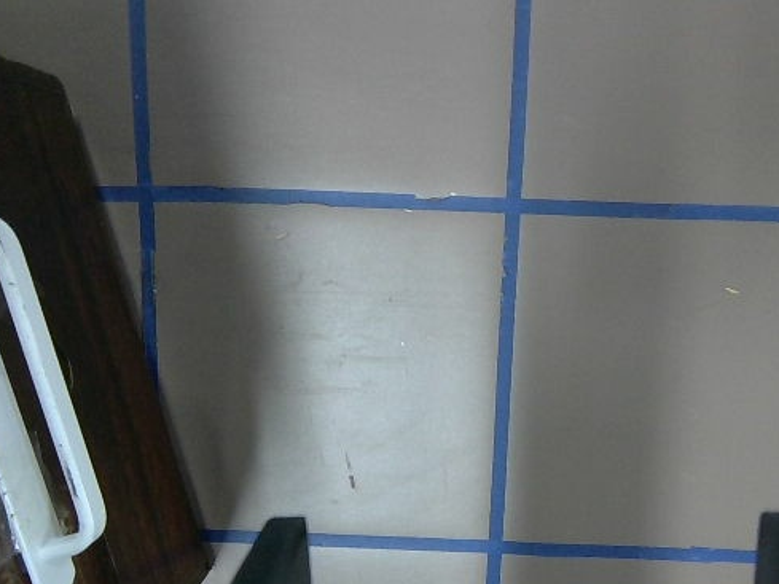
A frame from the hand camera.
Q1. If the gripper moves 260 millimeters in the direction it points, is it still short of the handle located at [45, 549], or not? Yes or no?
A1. no

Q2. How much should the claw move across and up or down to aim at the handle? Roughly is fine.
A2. left 211 millimeters, down 87 millimeters

